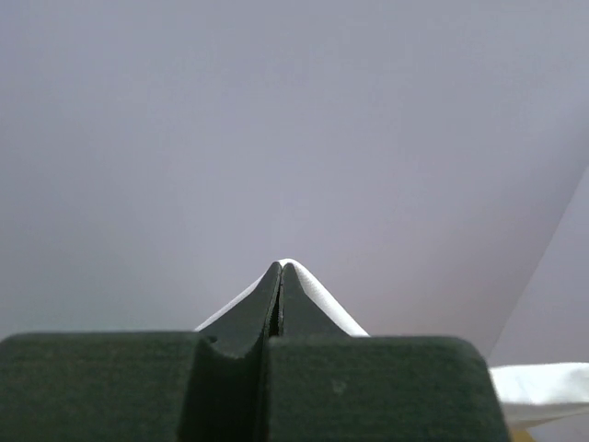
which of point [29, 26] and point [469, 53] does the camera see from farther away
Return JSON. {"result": "point [469, 53]"}
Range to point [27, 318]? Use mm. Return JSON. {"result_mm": 654}
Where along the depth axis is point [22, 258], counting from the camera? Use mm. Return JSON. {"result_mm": 610}
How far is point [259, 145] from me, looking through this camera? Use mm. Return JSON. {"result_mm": 630}
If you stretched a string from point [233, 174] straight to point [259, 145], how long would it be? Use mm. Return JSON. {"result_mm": 69}
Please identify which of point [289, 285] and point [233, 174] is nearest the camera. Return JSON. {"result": "point [289, 285]"}
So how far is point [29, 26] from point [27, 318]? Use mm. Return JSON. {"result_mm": 491}
